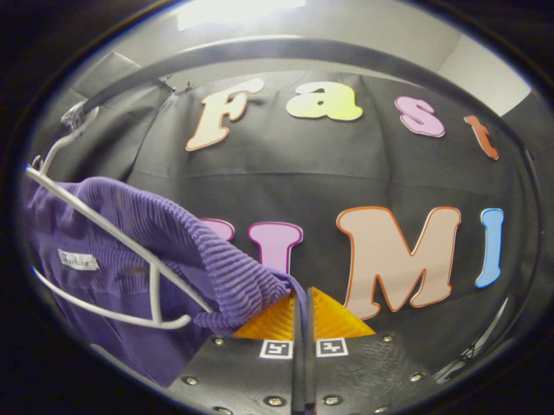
Looking at the garment located at column 162, row 231 and the spot at column 198, row 210, what sits nearer the lens is the garment located at column 162, row 231.
Looking through the camera, the spot at column 354, row 86 is about 51 cm away.
The segment joining the garment located at column 162, row 231 and the spot at column 425, row 165 has a length of 56 cm.
The distance from the camera to the spot at column 380, row 327 is 29 cm.
Of the spot at column 394, row 266 and the spot at column 204, row 161, the shallower in depth is the spot at column 394, row 266.
